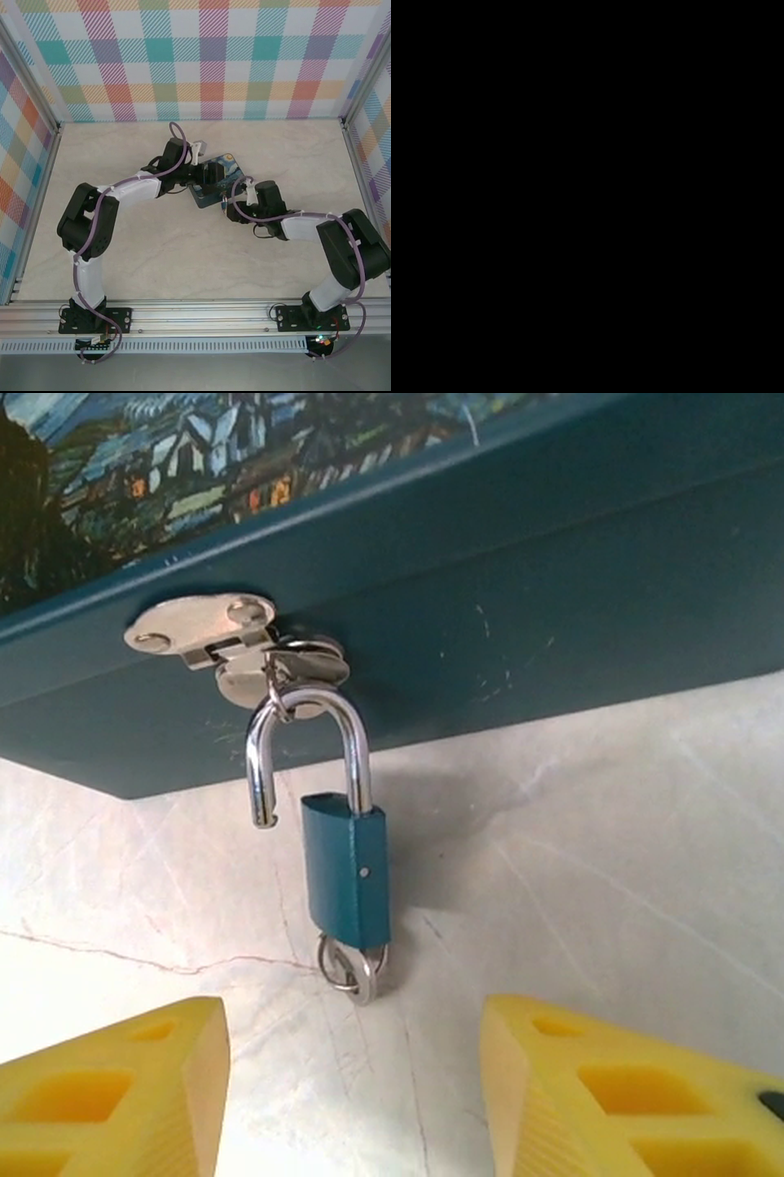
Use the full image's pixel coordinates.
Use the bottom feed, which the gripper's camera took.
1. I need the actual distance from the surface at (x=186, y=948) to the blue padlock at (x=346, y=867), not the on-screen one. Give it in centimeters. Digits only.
6.1
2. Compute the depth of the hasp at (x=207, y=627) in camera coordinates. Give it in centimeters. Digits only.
8.6
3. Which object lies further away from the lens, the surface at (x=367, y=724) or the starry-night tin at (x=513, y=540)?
surface at (x=367, y=724)
